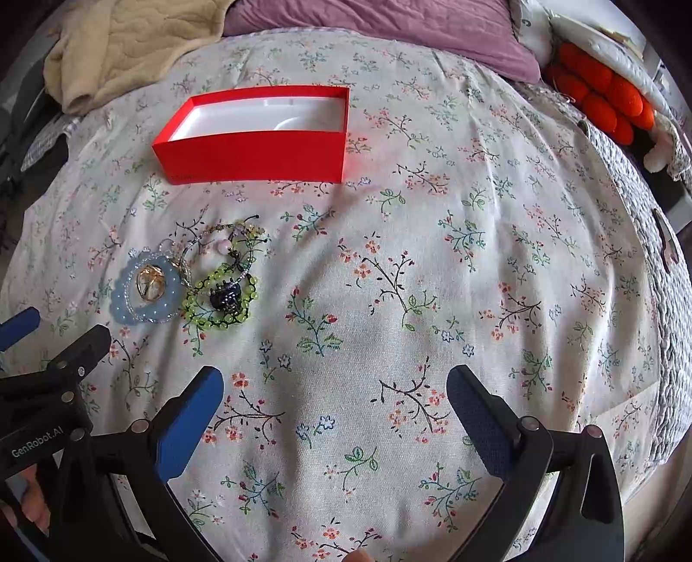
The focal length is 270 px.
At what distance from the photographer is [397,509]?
12.4 centimetres

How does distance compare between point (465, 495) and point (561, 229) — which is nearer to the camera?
point (465, 495)

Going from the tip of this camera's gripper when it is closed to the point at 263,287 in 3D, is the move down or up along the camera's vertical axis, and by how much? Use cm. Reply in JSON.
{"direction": "up", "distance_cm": 4.0}

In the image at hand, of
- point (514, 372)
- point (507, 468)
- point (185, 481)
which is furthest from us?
point (514, 372)

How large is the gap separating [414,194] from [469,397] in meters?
0.185

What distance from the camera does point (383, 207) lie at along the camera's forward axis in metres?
0.209

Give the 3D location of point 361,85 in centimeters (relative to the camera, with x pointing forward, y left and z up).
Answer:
(29.3, -3.2, 29.3)

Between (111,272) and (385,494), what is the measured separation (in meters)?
0.283

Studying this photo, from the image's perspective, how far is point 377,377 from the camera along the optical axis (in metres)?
0.158

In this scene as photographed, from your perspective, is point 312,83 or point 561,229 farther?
point 312,83

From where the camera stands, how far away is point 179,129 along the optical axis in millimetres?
201

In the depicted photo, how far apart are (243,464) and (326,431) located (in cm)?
5.9

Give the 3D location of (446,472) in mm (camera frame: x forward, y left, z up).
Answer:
(133, -70, -118)

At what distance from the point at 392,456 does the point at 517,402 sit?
101 mm

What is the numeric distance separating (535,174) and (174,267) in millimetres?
414

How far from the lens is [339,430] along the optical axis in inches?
5.64

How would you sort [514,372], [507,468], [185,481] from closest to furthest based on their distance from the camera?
[507,468], [185,481], [514,372]

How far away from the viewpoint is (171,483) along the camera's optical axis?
12.0cm

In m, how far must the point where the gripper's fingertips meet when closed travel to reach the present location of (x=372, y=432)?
0.054

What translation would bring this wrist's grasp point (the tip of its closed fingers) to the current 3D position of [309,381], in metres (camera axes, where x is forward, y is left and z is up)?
(0.027, 0.019, -0.019)

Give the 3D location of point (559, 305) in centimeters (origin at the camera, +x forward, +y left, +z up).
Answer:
(17.9, -20.0, -1.3)

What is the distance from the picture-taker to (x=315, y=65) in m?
0.295

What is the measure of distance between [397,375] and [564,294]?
0.610 feet

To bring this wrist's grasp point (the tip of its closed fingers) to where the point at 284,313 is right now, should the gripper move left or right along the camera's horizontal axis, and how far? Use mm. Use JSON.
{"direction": "left", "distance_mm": 39}

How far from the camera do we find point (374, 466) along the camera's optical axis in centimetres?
13.7

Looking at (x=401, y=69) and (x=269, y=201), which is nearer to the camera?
(x=269, y=201)

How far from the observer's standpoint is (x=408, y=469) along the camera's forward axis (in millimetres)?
136
